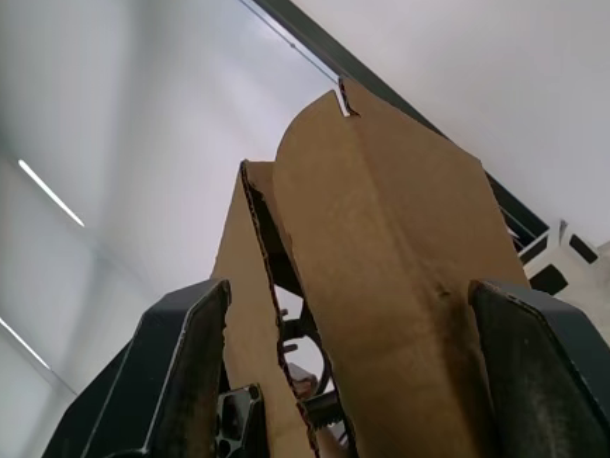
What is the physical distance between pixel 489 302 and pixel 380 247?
0.021 metres

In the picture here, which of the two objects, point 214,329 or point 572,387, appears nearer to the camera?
point 572,387

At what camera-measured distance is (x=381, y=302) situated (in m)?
0.096

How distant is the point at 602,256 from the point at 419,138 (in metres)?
0.532

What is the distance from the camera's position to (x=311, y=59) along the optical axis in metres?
1.157

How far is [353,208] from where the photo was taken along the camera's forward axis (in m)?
0.103

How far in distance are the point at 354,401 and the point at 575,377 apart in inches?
1.63

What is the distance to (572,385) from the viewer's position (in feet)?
0.210

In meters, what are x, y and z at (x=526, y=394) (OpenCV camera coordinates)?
(0.031, 0.023, 0.076)

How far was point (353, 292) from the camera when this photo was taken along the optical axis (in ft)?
0.327

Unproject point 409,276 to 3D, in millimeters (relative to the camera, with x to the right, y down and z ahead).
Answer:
(18, 8, 94)

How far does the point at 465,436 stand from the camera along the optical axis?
84mm

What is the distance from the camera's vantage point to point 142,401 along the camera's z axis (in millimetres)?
64

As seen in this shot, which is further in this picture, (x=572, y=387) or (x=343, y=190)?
(x=343, y=190)

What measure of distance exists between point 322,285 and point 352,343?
1.3 centimetres

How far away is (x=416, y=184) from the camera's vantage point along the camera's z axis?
0.113 metres

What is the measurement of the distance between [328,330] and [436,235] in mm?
28

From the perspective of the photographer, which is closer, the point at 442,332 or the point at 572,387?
the point at 572,387

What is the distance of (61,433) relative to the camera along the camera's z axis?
64mm

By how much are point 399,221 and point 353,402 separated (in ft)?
0.109

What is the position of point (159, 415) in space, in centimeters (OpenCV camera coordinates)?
(-1.7, 2.1, 6.3)
